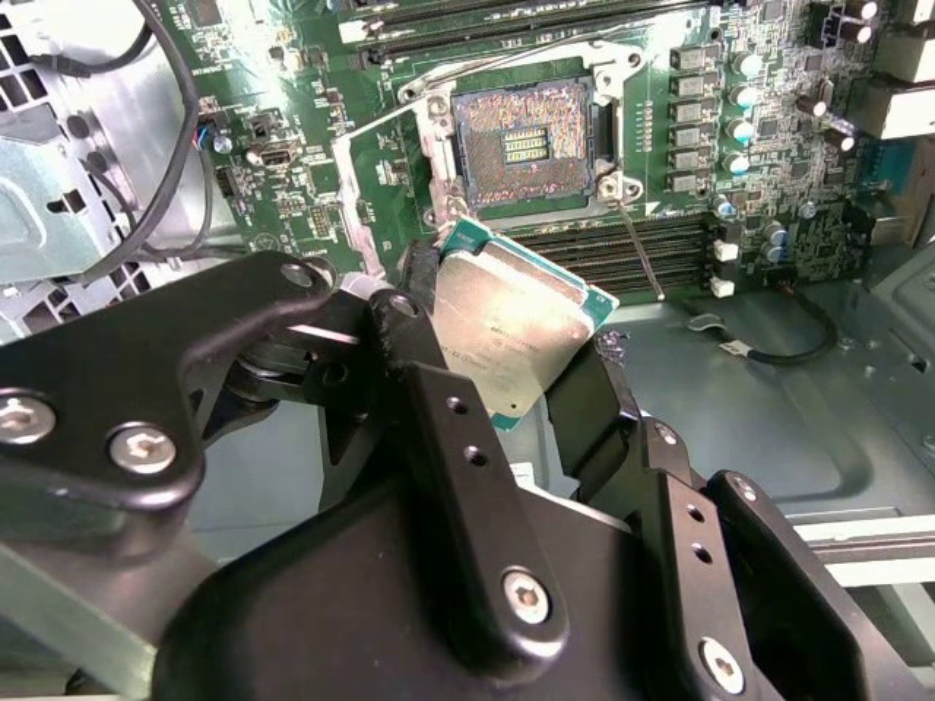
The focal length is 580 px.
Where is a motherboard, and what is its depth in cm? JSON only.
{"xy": [576, 124], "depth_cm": 24.9}
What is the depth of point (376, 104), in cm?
24.8
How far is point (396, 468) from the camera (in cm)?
8.6
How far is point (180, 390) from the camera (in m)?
0.072
